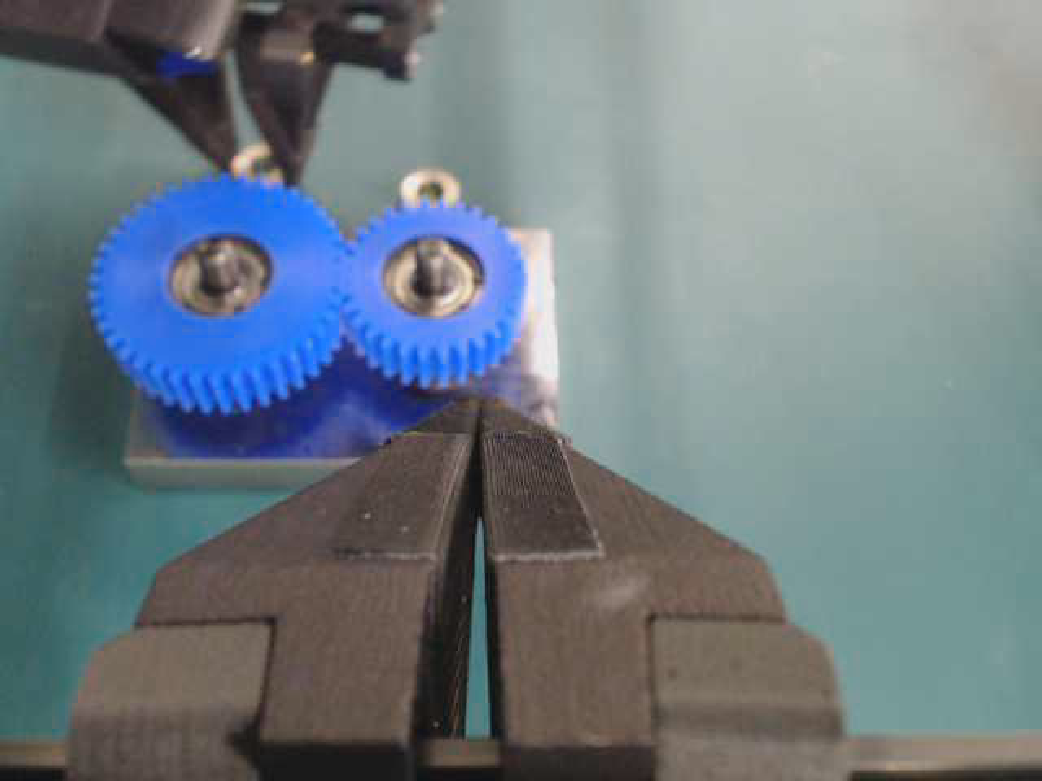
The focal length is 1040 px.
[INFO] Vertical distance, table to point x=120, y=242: 67 mm.
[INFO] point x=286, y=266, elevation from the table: 65 mm.
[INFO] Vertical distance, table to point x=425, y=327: 68 mm.
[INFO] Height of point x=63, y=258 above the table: 0 mm.
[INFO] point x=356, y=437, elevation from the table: 19 mm.
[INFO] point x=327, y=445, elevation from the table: 20 mm.
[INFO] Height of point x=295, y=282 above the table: 65 mm.
